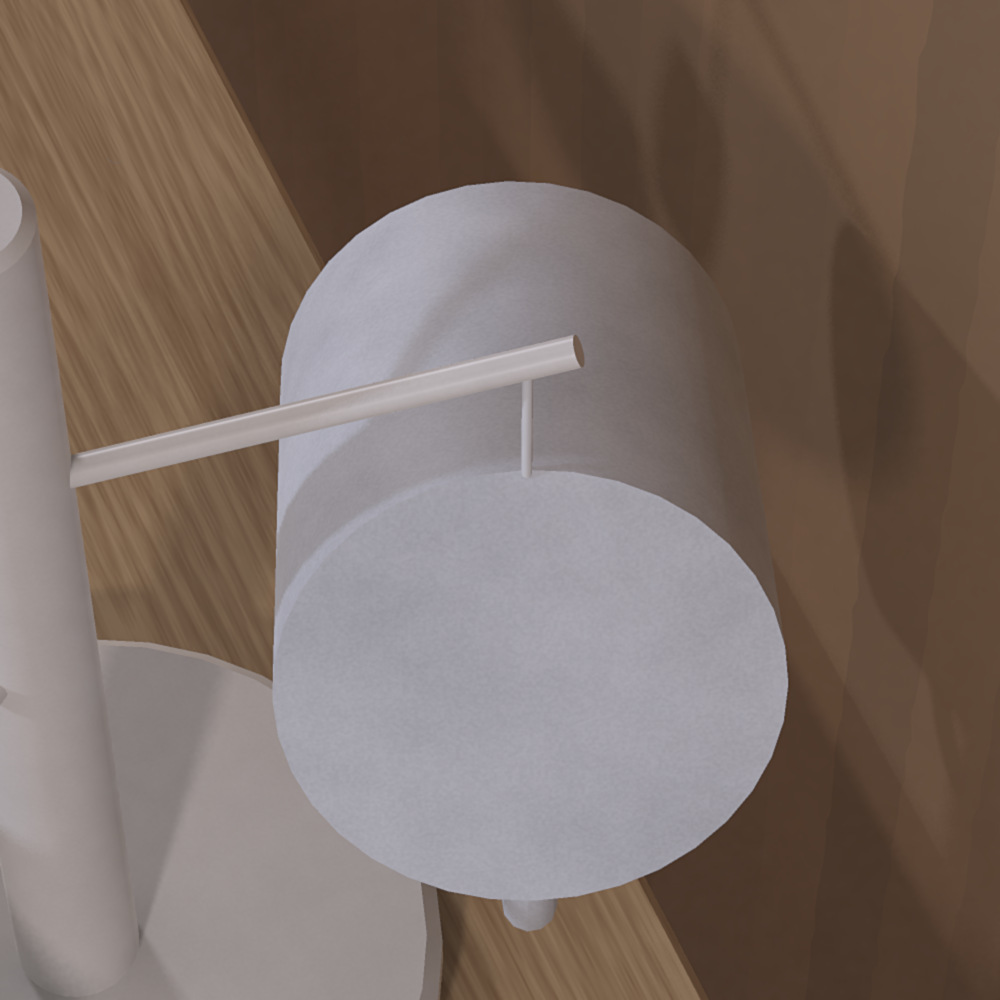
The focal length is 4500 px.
The mug at 505,599 has a depth from the camera of 0.75 metres.
The camera depth at the spot at pixel 402,955 is 0.87 metres.
Of the spot at pixel 578,181 and the spot at pixel 36,886, the lower depth value goes to the spot at pixel 36,886.
The nearer to the camera, of the spot at pixel 667,622 and the spot at pixel 109,118, is the spot at pixel 667,622.
The picture puts the spot at pixel 746,576 at a depth of 0.75 metres.
The real-world distance between the mug at 505,599 and the spot at pixel 667,622 is approximately 0.03 metres.
From where the picture was taken, the spot at pixel 179,938 is about 0.87 metres away.
